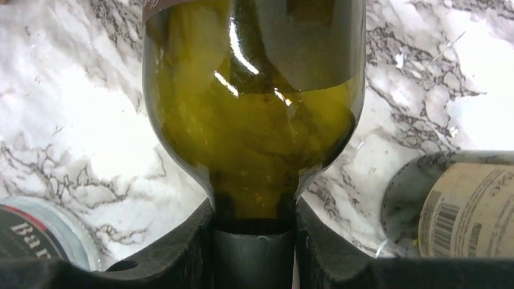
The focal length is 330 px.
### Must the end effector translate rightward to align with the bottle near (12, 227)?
No.

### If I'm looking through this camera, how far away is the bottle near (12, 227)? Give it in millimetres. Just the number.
147

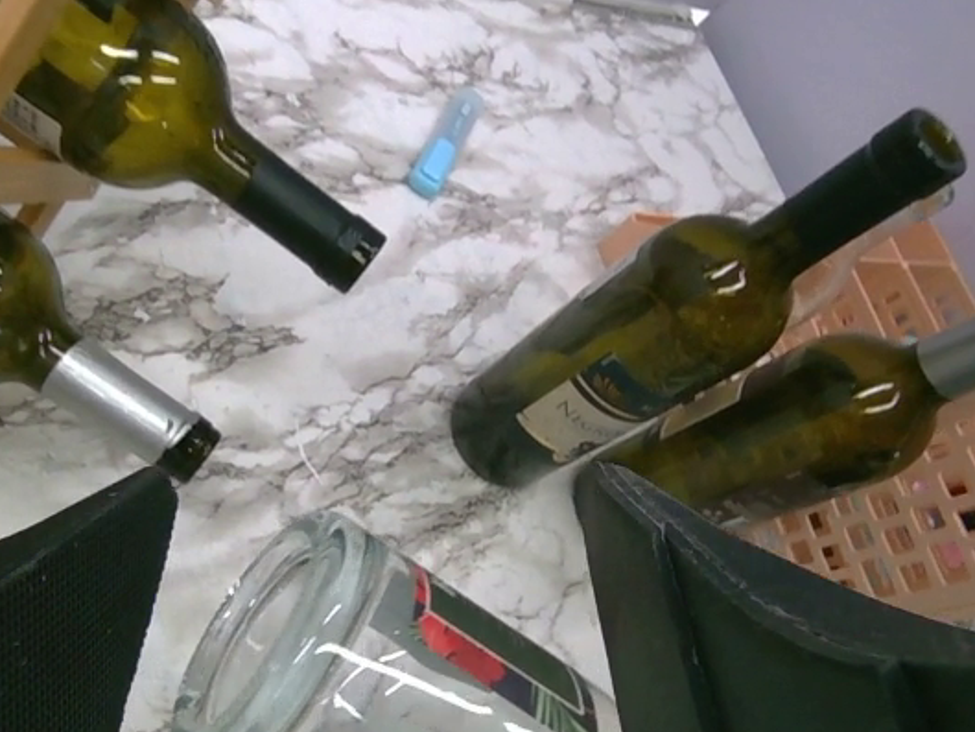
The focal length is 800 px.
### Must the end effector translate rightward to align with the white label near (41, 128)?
No.

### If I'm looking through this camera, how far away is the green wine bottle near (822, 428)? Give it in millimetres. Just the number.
365

